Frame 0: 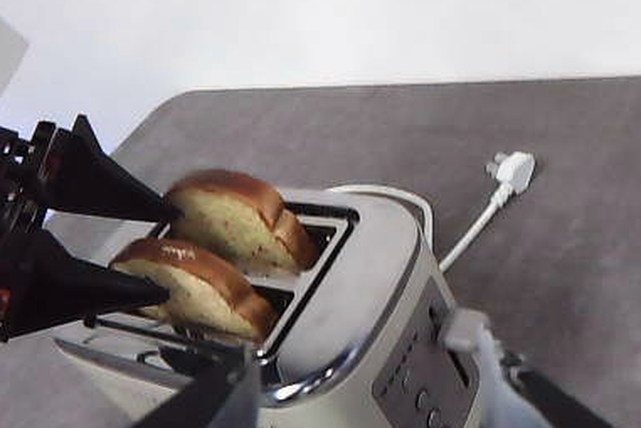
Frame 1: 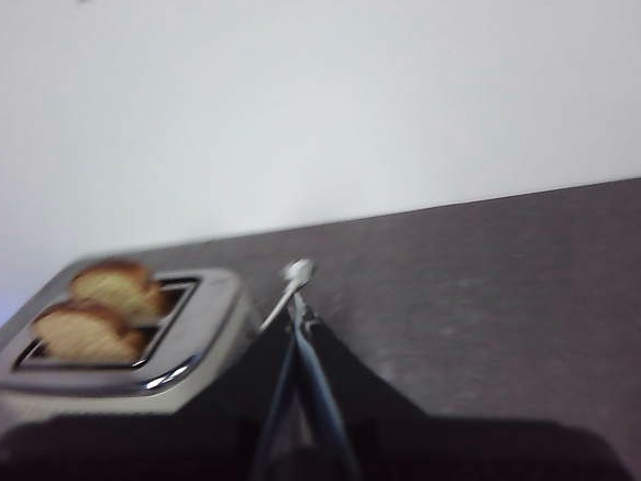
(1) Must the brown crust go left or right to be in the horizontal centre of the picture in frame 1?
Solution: right
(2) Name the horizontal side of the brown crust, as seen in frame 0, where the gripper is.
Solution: right
